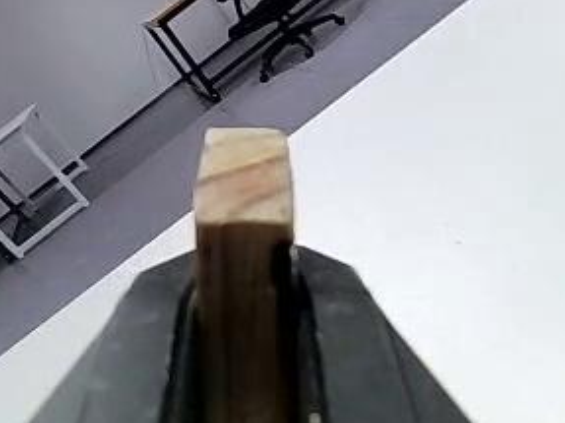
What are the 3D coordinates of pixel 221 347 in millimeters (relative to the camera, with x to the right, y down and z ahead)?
(-8, 18, 79)

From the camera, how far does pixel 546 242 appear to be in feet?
0.781

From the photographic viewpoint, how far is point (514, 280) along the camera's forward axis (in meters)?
0.232

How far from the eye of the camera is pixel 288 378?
0.264 ft

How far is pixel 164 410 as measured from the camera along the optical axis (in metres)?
0.061

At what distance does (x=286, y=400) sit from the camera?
0.082 m

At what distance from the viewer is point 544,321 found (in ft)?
0.694

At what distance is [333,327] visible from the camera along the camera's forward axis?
0.072 m

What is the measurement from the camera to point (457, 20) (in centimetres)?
45.4

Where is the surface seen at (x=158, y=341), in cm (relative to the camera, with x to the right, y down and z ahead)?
(-1.5, 1.5, 7.1)

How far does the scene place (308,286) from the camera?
0.078 meters

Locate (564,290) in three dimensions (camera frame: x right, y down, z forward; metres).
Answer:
(0.101, 0.028, 0.217)
